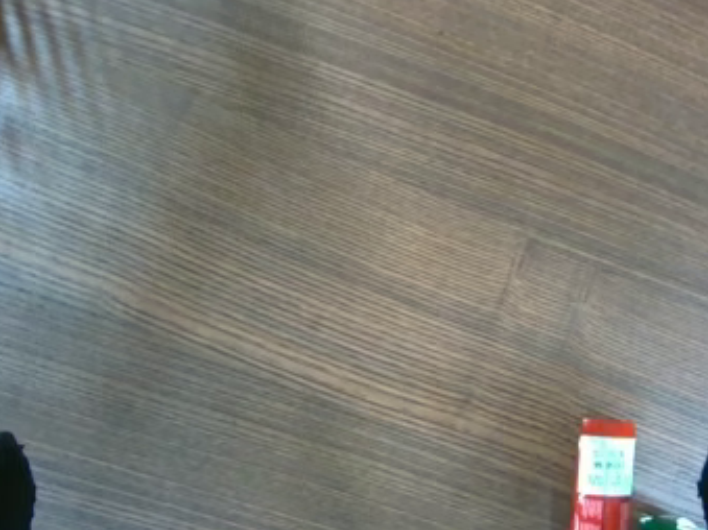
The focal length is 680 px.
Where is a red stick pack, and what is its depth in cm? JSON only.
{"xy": [604, 478], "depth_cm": 30.4}
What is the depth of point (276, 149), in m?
0.30
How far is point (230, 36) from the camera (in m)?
0.31
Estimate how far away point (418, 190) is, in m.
0.31
